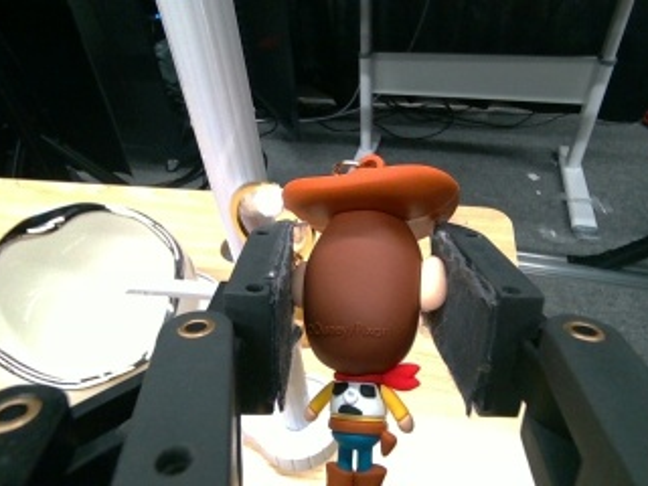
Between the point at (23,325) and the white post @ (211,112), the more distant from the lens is the point at (23,325).
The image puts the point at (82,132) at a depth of 1.57 meters.
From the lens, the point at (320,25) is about 1.81 meters away.
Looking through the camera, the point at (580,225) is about 1.27 meters away.
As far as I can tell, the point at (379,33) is 1.76 meters from the camera.
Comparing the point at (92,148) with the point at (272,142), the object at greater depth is the point at (272,142).
